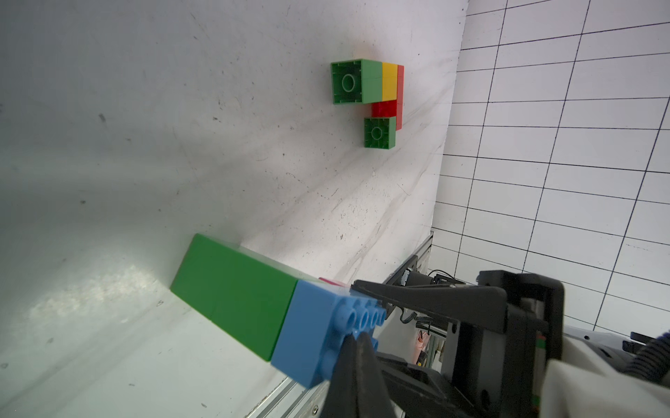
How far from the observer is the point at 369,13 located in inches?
9.34

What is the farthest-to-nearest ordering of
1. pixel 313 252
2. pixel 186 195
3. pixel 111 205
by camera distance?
pixel 313 252 → pixel 186 195 → pixel 111 205

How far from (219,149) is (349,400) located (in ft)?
0.426

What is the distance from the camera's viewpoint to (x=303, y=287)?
0.093 meters

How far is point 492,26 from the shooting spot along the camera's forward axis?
630 mm

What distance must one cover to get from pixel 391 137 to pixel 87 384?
27.6cm

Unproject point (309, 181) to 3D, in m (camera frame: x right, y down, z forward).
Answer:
(-0.032, -0.023, 0.207)

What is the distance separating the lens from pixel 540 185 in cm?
60.9

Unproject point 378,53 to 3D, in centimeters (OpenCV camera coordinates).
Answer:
(3.6, -16.7, 26.8)

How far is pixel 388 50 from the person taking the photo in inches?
11.28

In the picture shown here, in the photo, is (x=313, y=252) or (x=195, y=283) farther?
(x=313, y=252)

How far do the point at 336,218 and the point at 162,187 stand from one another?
0.536 feet

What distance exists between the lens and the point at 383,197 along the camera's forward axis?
1.188 feet

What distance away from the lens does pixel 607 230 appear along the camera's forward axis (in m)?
0.550

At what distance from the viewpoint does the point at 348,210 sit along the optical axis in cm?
27.6

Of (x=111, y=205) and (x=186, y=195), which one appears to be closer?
(x=111, y=205)

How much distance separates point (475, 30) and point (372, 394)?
855 millimetres

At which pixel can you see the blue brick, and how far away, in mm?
(312,337), 87 mm
